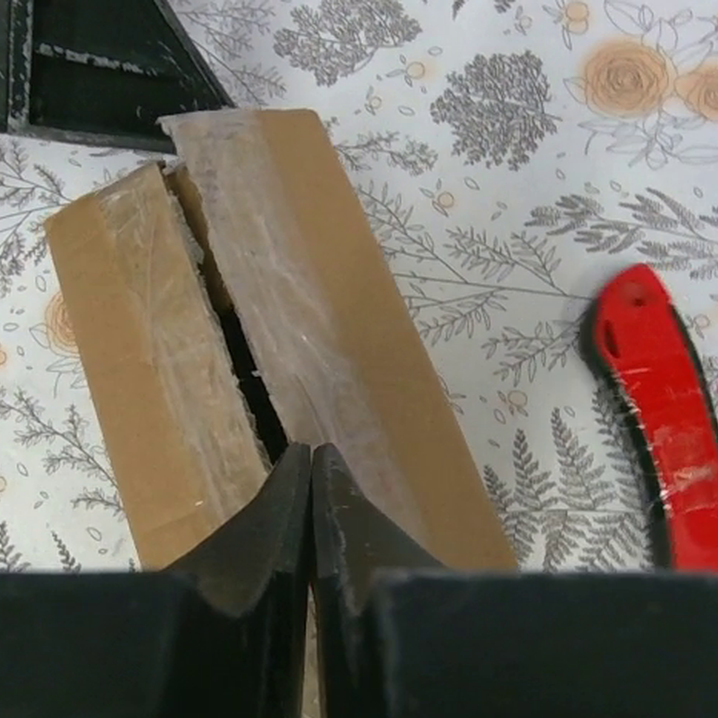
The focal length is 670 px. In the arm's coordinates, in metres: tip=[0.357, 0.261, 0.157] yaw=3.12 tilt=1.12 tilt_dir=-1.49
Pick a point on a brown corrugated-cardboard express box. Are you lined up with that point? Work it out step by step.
Brown corrugated-cardboard express box: pixel (239, 231)
Going straight down, the gripper lands at: (384, 495)
Error right in the image: about -0.023 m
Error up in the image: about 0.063 m
Image right, in the arm's axes = (cos(yaw), sin(yaw)) = (cos(3.12), sin(3.12)) = (-1.000, 0.022)
Image up, in the arm's axes = (-sin(yaw), cos(yaw)) = (-0.022, -1.000)
Move = error right * image right + error up * image up = -0.023 * (-1.000, 0.022) + 0.063 * (-0.022, -1.000) = (0.022, -0.064) m
New position = tip + move = (0.357, 0.261) + (0.022, -0.064) = (0.379, 0.197) m
Length of the move = sqrt(0.022^2 + (-0.064)^2) = 0.068 m
Lined up (within 0.02 m)? 0.068 >= 0.02, so no
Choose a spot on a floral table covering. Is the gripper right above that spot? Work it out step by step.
Floral table covering: pixel (709, 139)
Going straight down, the gripper lands at: (384, 495)
Error right in the image: about 0.150 m
Error up in the image: about 0.154 m
Image right, in the arm's axes = (cos(yaw), sin(yaw)) = (cos(3.12), sin(3.12)) = (-1.000, 0.022)
Image up, in the arm's axes = (-sin(yaw), cos(yaw)) = (-0.022, -1.000)
Move = error right * image right + error up * image up = 0.150 * (-1.000, 0.022) + 0.154 * (-0.022, -1.000) = (-0.153, -0.151) m
New position = tip + move = (0.357, 0.261) + (-0.153, -0.151) = (0.204, 0.110) m
Length of the move = sqrt((-0.153)^2 + (-0.151)^2) = 0.215 m
Lined up (within 0.02 m)? 0.215 >= 0.02, so no
